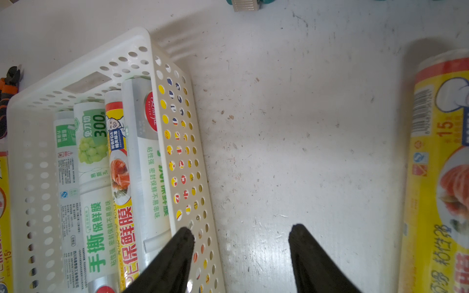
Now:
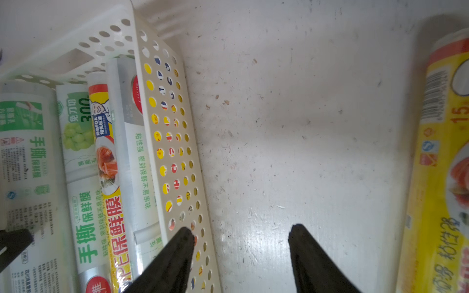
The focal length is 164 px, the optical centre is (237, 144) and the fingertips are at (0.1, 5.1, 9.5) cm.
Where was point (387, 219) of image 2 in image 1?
[385, 227]
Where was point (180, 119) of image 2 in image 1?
[188, 133]
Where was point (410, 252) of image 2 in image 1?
[408, 259]
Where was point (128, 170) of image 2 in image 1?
[139, 181]
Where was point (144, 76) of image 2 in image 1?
[159, 96]
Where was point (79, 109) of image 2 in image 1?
[92, 125]
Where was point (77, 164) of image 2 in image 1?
[89, 176]
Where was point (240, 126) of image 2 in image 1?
[244, 139]
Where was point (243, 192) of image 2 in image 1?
[247, 201]
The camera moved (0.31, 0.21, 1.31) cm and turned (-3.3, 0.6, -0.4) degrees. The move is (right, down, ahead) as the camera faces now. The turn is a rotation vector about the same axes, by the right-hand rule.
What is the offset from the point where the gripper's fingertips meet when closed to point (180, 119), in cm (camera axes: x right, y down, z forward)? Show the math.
Same point in image 1: (188, 133)
Lens distortion: small
Without the rotation = (188, 133) rotated by (3.3, -0.6, 0.4) degrees = (186, 123)
Disparity in x = 186 - 180 = 6 px, too small to triangulate
Depth ≈ 18.1 cm
Right of the camera ≈ -6.3 cm
Down from the camera ≈ -2.5 cm
From the fingertips = (right, down, depth) - fingertips = (-6.3, -2.5, 18.1) - (0.1, 5.1, 9.5) = (-6.4, -7.6, 8.6) cm
Between the fingers? no
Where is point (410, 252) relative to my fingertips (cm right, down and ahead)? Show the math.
Same point in image 1: (408, 259)
Lens distortion: small, but non-square pixels can throw off triangulation
Depth ≈ 13.5 cm
Right of the camera ≈ 14.2 cm
Down from the camera ≈ 8.4 cm
From the fingertips = (right, down, depth) - fingertips = (14.2, 8.4, 13.5) - (0.1, 5.1, 9.5) = (14.1, 3.3, 4.0) cm
Between the fingers? no
